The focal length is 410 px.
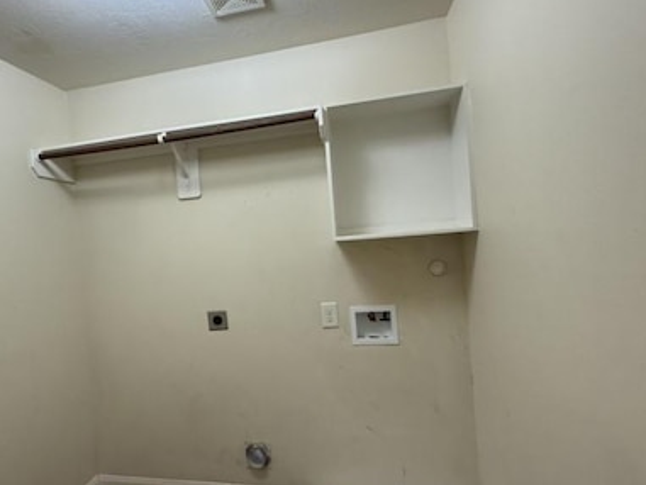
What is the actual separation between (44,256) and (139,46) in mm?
1105

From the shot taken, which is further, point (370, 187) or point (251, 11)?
point (370, 187)

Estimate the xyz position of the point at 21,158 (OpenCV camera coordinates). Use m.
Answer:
(-1.43, -0.40, 1.72)

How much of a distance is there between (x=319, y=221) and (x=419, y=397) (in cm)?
94

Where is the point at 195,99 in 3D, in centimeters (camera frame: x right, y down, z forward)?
(-67, -73, 205)

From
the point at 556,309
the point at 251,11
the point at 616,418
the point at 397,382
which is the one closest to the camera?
the point at 616,418

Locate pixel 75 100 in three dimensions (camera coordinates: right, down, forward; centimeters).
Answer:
(-139, -79, 210)

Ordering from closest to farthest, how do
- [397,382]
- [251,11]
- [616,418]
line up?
[616,418] → [251,11] → [397,382]

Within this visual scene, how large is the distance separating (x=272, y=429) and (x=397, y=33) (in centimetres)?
198

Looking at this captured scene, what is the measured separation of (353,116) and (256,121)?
17.6 inches

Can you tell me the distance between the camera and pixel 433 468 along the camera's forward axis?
2.01 meters

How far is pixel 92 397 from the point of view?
81.2 inches

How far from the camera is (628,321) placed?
0.88 m

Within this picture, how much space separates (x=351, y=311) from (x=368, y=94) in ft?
3.35

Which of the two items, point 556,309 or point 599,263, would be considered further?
point 556,309

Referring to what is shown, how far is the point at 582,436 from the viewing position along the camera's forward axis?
3.47ft

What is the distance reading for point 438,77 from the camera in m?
2.00

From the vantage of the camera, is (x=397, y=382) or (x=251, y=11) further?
(x=397, y=382)

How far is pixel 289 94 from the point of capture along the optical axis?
2.02 metres

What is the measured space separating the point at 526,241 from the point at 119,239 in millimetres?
1840

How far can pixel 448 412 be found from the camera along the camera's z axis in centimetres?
200

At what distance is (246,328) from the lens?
2.04 m

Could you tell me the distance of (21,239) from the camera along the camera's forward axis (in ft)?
5.52
